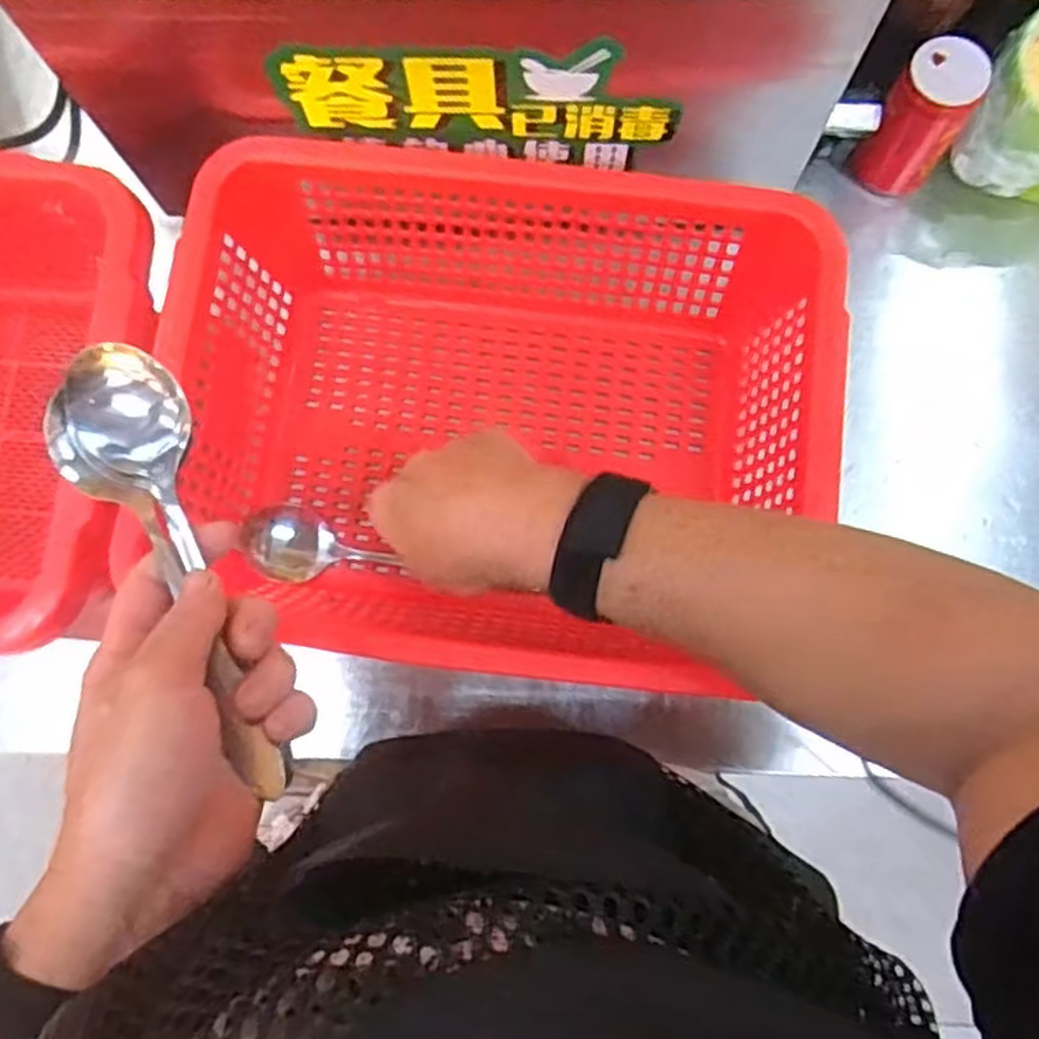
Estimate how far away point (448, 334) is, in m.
0.416
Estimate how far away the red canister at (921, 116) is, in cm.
51.1
